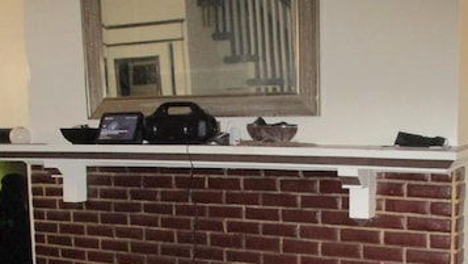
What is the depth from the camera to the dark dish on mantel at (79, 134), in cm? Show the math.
Edges: (60, 132), (98, 132)
True size across the line of sight ≈ 14.2 cm
Apparent size = 98 − 60 = 38 px
Focal length ≈ 680 px
Depth = focal length × true size ÷ apparent size = 680 × 14.2 ÷ 38 = 254.1 cm
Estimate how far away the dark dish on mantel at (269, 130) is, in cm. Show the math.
Edges: (246, 127), (295, 136)
True size across the line of sight ≈ 16.2 cm
Apparent size = √((295 − 246)² + (136 − 127)²) = 50 px
Depth = focal length × true size ÷ apparent size = 680 × 16.2 ÷ 50 = 220.3 cm
